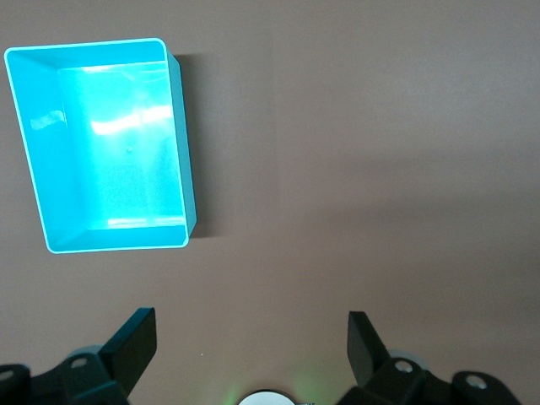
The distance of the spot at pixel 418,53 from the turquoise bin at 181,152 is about 44.3 centimetres.
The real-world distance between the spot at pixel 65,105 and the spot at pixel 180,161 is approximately 25.8 centimetres.
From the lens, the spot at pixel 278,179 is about 61.5 centimetres away.
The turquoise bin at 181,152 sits 54.6 centimetres from the camera.
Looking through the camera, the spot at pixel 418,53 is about 56.4 centimetres away.
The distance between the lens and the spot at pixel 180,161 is 52.9 centimetres.
